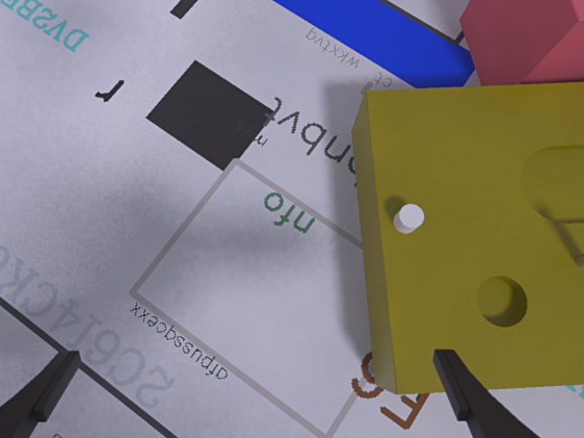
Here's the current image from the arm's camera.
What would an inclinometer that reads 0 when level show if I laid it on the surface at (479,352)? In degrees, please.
0
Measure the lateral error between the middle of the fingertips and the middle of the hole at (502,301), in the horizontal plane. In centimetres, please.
9.9
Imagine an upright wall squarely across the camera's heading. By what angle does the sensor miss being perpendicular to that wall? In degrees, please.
15
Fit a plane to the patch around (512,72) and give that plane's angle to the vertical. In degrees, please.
0
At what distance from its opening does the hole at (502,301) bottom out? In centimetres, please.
0.7
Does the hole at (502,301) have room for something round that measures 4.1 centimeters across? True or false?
False
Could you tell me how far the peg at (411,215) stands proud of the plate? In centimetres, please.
1.0
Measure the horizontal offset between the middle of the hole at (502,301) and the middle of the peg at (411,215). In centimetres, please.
5.0
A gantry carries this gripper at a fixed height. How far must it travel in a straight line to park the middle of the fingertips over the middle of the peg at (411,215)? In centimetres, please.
8.0
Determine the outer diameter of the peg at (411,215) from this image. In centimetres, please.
1.0
